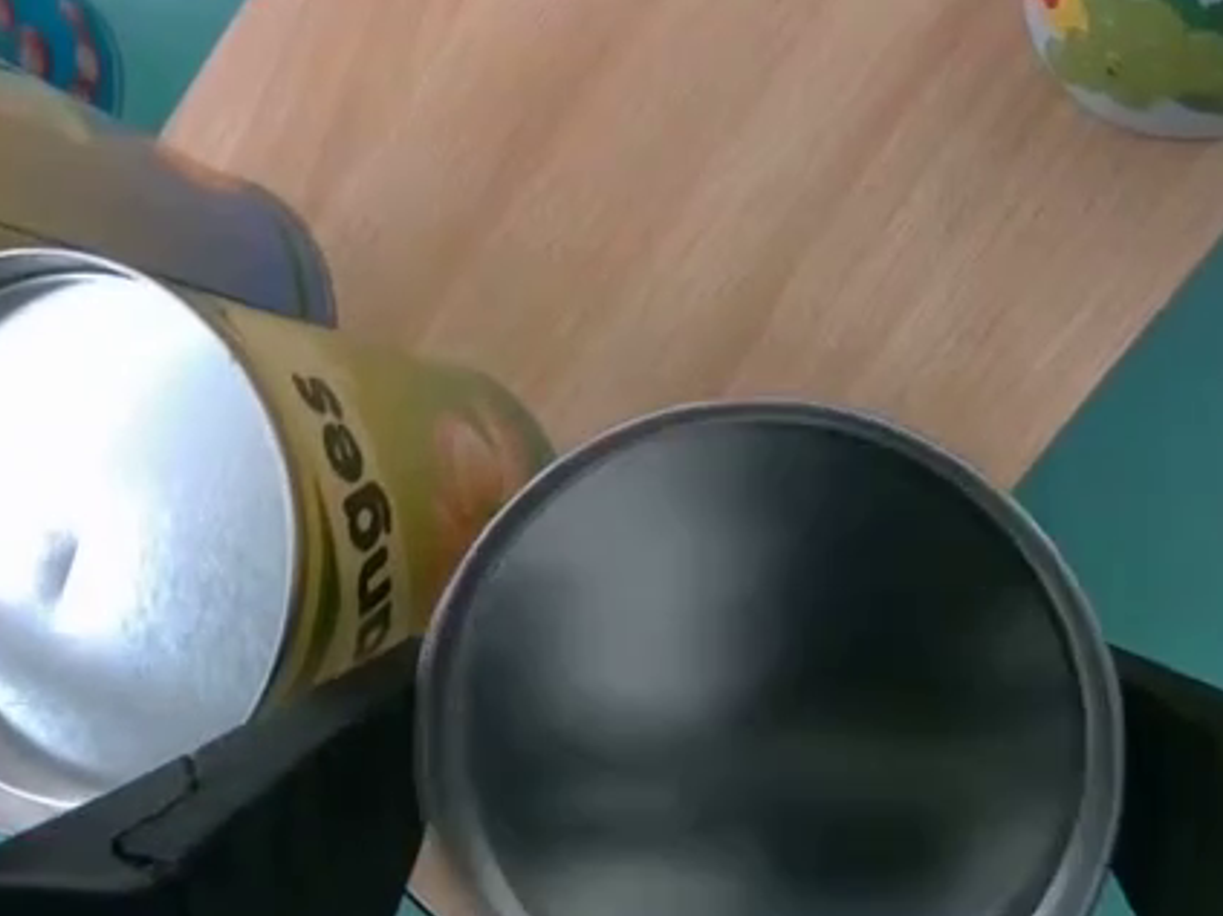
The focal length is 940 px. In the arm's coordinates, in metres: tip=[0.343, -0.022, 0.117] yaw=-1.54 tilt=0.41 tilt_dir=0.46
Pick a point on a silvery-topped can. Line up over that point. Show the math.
Silvery-topped can: pixel (1178, 59)
Going straight down, the gripper lands at: (757, 678)
Offset right in the image ≈ 0.062 m
Offset up in the image ≈ 0.090 m
Image right, in the arm's axes = (cos(yaw), sin(yaw)) = (cos(-1.54), sin(-1.54)) = (0.031, -1.000)
Image up, in the arm's axes = (-sin(yaw), cos(yaw)) = (1.000, 0.031)
Move = offset right · image right + offset up · image up = 0.062 · (0.031, -1.000) + 0.090 · (1.000, 0.031) = (0.092, -0.059) m
Goal = tip + move = (0.343, -0.022) + (0.092, -0.059) = (0.435, -0.081) m
Length of the move = √(0.092² + (-0.059)²) = 0.109 m
Lined up before moving (within 0.02 m)? 0.109 ≥ 0.02, so no
